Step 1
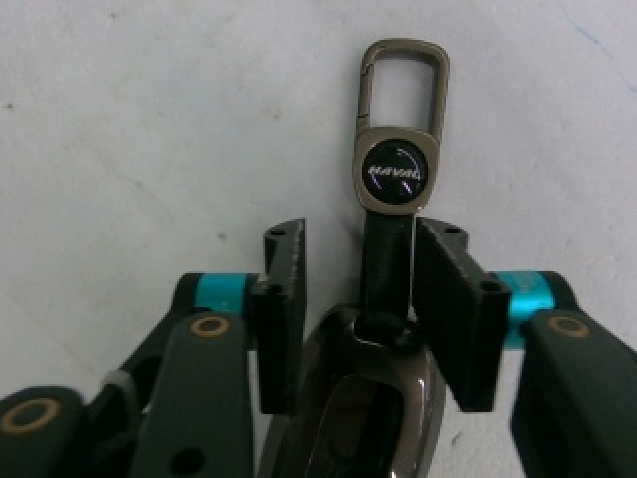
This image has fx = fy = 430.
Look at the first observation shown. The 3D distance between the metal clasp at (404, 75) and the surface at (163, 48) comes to 6cm.
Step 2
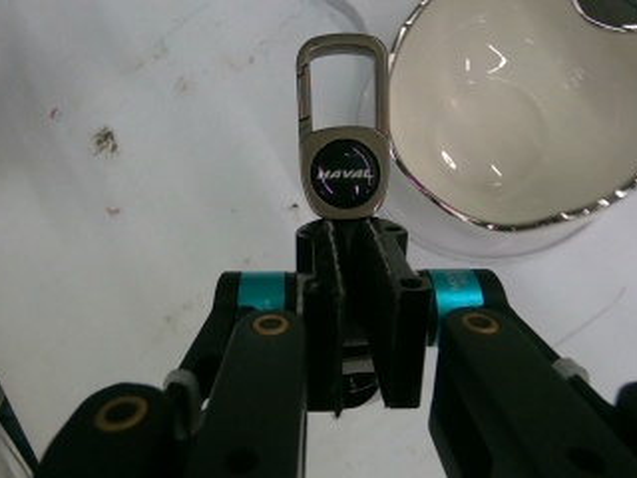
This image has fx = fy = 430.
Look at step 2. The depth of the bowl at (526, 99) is 27cm.
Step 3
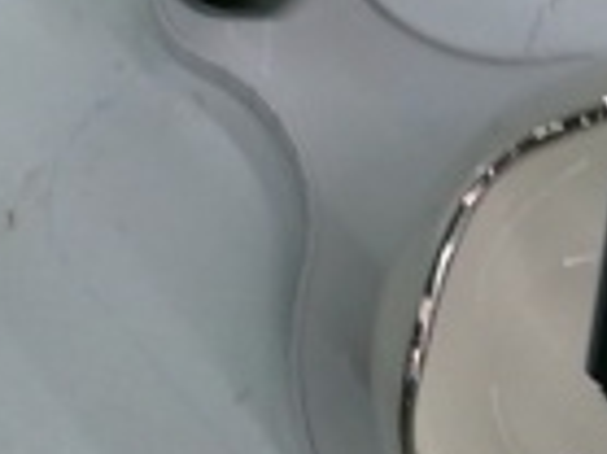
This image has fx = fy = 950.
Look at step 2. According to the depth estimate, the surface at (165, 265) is 30cm from the camera.
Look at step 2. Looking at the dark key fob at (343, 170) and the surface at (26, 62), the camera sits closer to the dark key fob at (343, 170).
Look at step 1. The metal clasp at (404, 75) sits 11cm from the camera.
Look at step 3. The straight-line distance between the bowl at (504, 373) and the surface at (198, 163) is 10cm.
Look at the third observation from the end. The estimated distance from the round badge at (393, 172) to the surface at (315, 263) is 4cm.
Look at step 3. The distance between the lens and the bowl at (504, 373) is 25cm.
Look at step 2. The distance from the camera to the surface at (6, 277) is 32cm.
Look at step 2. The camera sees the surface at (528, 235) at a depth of 26cm.
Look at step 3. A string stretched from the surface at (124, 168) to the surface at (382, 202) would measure 8cm.
